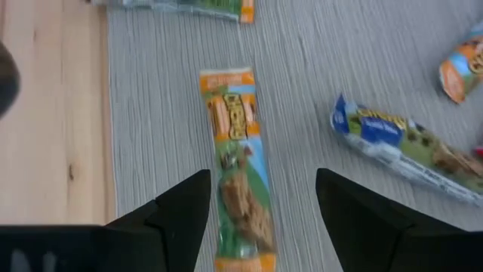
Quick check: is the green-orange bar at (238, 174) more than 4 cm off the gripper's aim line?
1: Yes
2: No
2
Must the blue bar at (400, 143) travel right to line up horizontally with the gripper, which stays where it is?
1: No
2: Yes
1
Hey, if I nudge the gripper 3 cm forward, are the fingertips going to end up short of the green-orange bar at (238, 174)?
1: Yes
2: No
1
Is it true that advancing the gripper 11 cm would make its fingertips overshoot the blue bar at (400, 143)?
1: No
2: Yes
2
